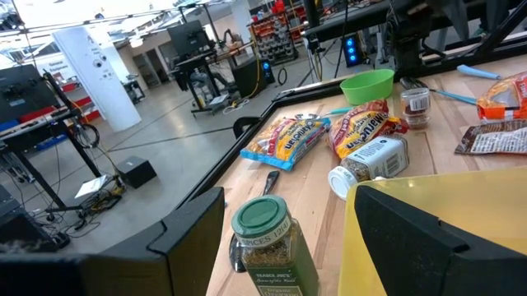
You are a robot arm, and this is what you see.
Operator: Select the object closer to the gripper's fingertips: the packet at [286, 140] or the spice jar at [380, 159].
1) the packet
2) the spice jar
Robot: 2)
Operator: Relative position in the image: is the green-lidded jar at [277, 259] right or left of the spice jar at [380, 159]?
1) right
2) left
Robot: 2)
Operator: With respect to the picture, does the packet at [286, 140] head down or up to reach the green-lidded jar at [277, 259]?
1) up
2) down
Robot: 2)
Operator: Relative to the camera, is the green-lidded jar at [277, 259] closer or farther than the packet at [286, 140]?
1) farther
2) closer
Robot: 2)
